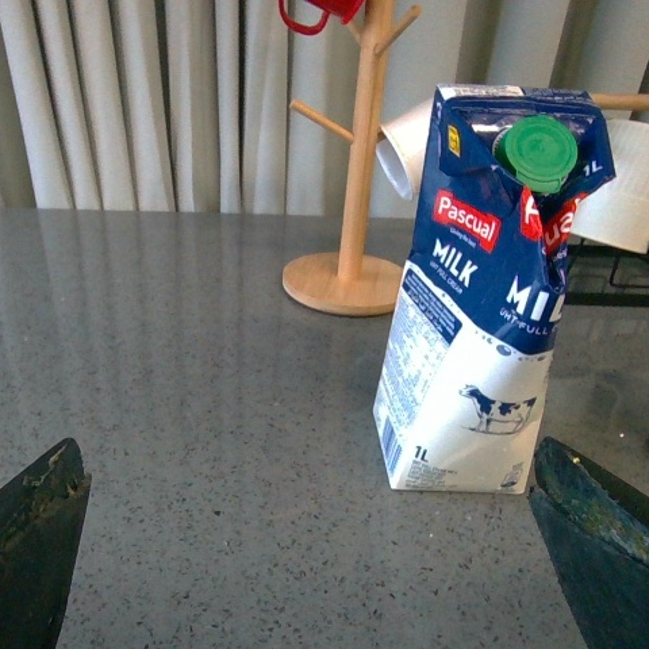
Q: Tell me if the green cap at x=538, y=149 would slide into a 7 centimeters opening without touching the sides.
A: Yes
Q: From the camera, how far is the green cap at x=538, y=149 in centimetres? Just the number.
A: 21.8
